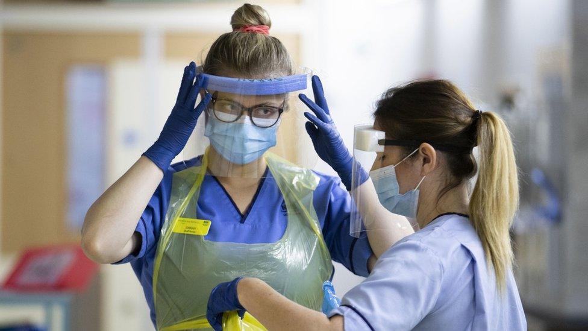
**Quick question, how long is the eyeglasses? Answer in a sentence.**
It's 0.13 m long.

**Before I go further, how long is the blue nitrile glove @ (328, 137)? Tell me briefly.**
Around 0.23 m long.

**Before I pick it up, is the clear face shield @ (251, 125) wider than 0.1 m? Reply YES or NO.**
YES

